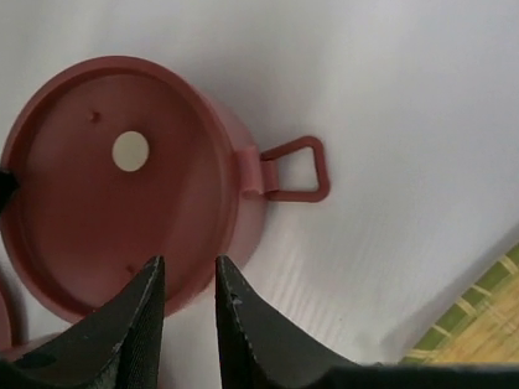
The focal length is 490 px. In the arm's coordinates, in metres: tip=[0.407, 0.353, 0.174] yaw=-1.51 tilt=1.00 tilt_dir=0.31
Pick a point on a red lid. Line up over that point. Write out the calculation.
Red lid: pixel (104, 202)
Going straight down, the gripper lands at: (280, 251)
Offset right in the image ≈ -0.084 m
Offset up in the image ≈ 0.027 m
Image right, in the arm's axes = (cos(yaw), sin(yaw)) = (cos(-1.51), sin(-1.51)) = (0.061, -0.998)
Image up, in the arm's axes = (-sin(yaw), cos(yaw)) = (0.998, 0.061)
Move = offset right * image right + offset up * image up = -0.084 * (0.061, -0.998) + 0.027 * (0.998, 0.061) = (0.022, 0.085) m
New position = tip + move = (0.407, 0.353) + (0.022, 0.085) = (0.429, 0.438) m
Length of the move = sqrt(0.022^2 + 0.085^2) = 0.088 m
Lined up before moving (within 0.02 m)? 0.088 >= 0.02, so no
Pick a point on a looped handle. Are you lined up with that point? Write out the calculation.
Looped handle: pixel (311, 143)
Going straight down, the gripper lands at: (280, 251)
Offset right in the image ≈ 0.020 m
Offset up in the image ≈ 0.064 m
Image right, in the arm's axes = (cos(yaw), sin(yaw)) = (cos(-1.51), sin(-1.51)) = (0.061, -0.998)
Image up, in the arm's axes = (-sin(yaw), cos(yaw)) = (0.998, 0.061)
Move = offset right * image right + offset up * image up = 0.020 * (0.061, -0.998) + 0.064 * (0.998, 0.061) = (0.065, -0.016) m
New position = tip + move = (0.407, 0.353) + (0.065, -0.016) = (0.472, 0.337) m
Length of the move = sqrt(0.065^2 + (-0.016)^2) = 0.067 m
Lined up (within 0.02 m)? 0.067 >= 0.02, so no
